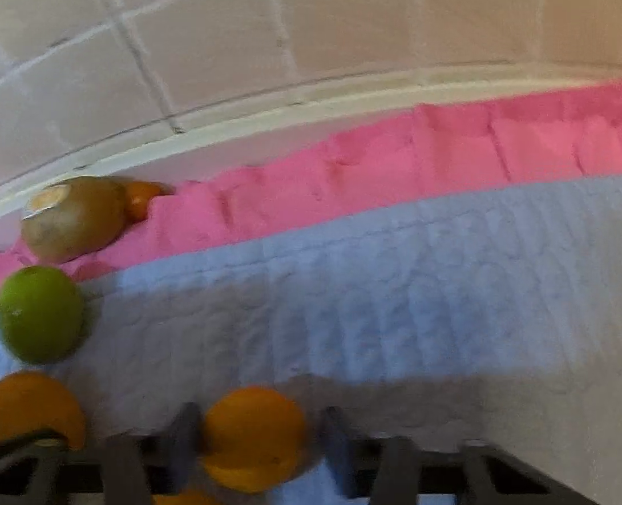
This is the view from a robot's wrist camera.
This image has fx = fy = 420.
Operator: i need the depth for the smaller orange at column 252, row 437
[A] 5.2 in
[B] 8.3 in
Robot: A
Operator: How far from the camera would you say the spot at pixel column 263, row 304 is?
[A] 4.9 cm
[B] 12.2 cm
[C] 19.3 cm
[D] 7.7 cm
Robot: C
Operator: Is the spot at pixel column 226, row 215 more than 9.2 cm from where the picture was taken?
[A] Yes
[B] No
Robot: A
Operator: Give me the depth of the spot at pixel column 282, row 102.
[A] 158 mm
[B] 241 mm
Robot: B
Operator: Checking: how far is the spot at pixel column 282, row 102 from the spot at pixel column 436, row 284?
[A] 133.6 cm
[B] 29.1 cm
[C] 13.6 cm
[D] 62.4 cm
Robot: C
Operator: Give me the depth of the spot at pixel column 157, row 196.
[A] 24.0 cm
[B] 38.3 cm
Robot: A
